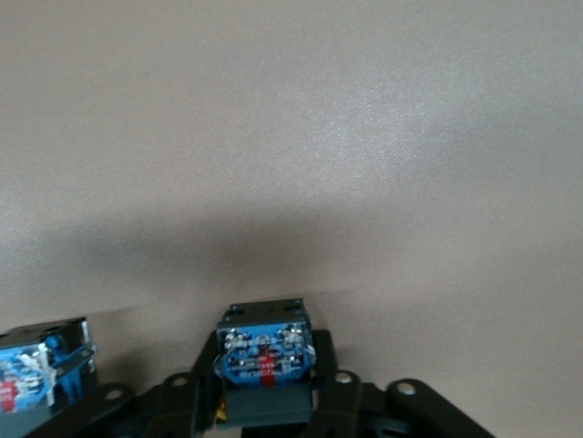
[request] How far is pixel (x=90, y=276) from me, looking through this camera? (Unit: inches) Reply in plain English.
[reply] Pixel (x=90, y=276) sits about 6.0in away.
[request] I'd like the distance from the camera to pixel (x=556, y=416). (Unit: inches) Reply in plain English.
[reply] Looks like 6.2in.
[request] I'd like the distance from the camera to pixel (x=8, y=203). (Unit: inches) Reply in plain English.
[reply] That's 5.9in.
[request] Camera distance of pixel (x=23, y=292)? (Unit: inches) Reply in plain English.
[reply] Approximately 6.1in.
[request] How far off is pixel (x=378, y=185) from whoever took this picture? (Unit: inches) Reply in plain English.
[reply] It's roughly 5.9in from the lens.
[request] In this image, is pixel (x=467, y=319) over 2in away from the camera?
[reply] yes
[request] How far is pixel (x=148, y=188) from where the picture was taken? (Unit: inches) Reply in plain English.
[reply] That's 5.9in.
